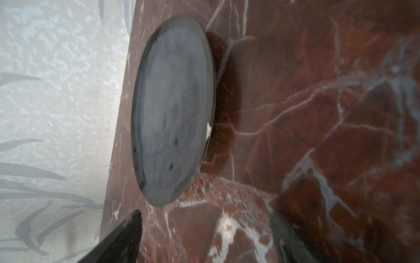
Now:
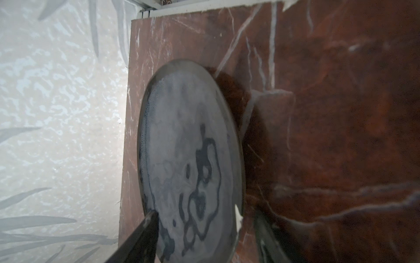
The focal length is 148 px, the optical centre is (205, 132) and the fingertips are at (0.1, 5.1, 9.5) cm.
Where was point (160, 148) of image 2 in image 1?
[153, 99]
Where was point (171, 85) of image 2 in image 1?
[168, 40]
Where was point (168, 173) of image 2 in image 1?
[158, 119]
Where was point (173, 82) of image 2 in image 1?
[170, 37]
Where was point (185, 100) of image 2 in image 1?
[178, 52]
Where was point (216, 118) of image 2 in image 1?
[200, 61]
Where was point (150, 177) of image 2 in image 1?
[141, 128]
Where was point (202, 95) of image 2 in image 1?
[192, 44]
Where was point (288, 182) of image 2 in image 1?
[247, 105]
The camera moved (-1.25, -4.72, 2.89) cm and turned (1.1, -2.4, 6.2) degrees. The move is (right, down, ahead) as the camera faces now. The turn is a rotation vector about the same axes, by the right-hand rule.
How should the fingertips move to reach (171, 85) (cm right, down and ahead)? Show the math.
In image 1: (168, 40)
Lens distortion: small, but non-square pixels can throw off triangulation
Estimated depth ≈ 14.0 cm
Right of the camera ≈ -3.1 cm
Down from the camera ≈ -4.2 cm
Offset = (right, down, depth) − fingertips = (-3.1, -4.2, 14.0) − (0.1, 5.1, 9.5) = (-3.2, -9.3, 4.5) cm
Between the fingers? no
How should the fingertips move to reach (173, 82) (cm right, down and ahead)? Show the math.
In image 1: (170, 37)
Lens distortion: small, but non-square pixels can throw off triangulation
Estimated depth ≈ 13.7 cm
Right of the camera ≈ -2.9 cm
Down from the camera ≈ -4.3 cm
Offset = (right, down, depth) − fingertips = (-2.9, -4.3, 13.7) − (0.1, 5.1, 9.5) = (-3.0, -9.4, 4.2) cm
Between the fingers? no
